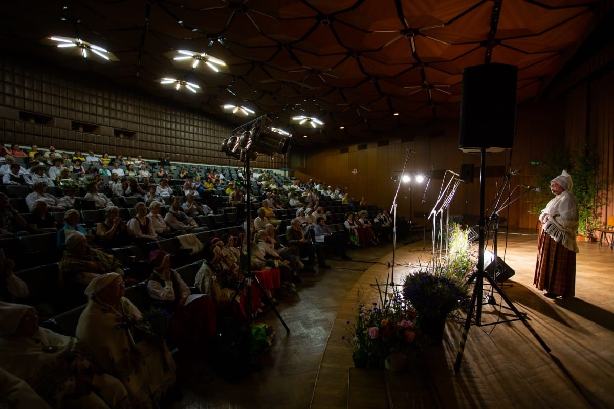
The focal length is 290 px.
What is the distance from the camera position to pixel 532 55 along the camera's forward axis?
21.1 feet

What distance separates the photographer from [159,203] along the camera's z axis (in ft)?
14.1

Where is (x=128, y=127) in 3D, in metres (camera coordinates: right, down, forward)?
(-6.96, -3.00, 11.30)

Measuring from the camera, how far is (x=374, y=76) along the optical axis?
842 cm

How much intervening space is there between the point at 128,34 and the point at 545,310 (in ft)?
30.2

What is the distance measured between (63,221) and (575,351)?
5.03 m

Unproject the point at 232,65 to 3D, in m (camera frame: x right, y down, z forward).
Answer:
(-2.14, -3.97, 8.27)

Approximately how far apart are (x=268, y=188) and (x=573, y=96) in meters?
9.41

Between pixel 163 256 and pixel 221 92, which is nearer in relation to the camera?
pixel 163 256

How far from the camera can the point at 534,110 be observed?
373 inches

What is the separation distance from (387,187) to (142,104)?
37.0ft

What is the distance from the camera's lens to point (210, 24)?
5992 mm

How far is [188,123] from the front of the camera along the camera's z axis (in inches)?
525

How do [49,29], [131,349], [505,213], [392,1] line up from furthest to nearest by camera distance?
[505,213] > [49,29] > [392,1] > [131,349]

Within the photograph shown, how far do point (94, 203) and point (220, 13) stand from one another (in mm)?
4190

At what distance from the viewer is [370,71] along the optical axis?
800 cm

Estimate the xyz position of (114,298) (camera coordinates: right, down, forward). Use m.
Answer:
(-1.18, 0.57, 1.77)

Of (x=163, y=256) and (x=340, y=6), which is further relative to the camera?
(x=340, y=6)

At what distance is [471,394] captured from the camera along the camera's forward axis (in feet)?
5.39

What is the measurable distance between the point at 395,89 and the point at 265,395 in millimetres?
9160

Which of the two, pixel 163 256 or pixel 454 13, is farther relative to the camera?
pixel 454 13

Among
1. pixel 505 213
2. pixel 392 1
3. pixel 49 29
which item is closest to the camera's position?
pixel 392 1

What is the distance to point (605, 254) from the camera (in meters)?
5.39
